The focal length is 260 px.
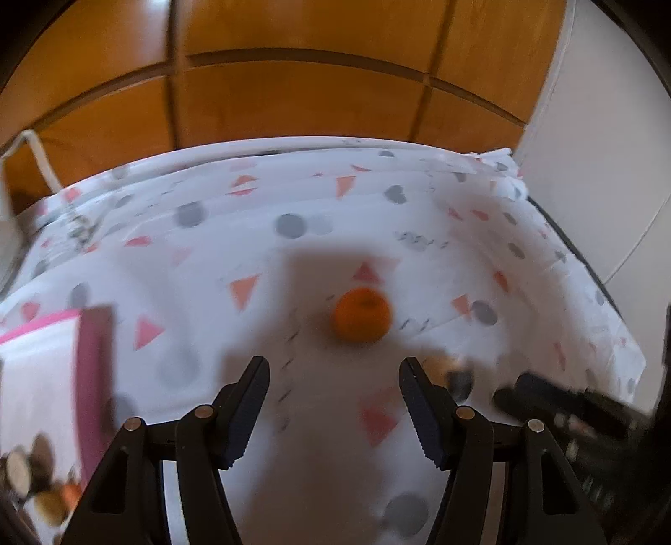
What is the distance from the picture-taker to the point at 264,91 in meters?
0.259

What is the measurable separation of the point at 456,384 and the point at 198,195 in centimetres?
30.4

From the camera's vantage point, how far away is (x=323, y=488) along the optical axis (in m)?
0.114

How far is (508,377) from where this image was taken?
0.176 metres

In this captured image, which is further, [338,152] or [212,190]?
[338,152]

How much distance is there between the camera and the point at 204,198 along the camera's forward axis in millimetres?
217

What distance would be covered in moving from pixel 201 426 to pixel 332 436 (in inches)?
3.64

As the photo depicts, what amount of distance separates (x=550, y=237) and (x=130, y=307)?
0.642 meters

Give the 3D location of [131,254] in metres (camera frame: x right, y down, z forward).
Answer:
(-0.180, -0.033, 0.176)

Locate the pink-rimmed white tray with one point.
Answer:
(94, 360)

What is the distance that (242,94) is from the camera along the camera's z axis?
25.1 centimetres

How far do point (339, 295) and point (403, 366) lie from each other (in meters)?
0.100

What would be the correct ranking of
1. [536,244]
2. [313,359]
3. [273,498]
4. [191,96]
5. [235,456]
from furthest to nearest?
[536,244] → [191,96] → [313,359] → [273,498] → [235,456]

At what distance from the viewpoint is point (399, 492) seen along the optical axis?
0.115 meters

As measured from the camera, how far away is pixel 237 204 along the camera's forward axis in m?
0.233

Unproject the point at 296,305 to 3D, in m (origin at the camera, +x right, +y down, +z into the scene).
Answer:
(-0.027, 0.011, 0.190)

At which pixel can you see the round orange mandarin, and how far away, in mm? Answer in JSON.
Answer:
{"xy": [361, 314], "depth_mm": 160}

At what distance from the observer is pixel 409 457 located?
0.430 ft
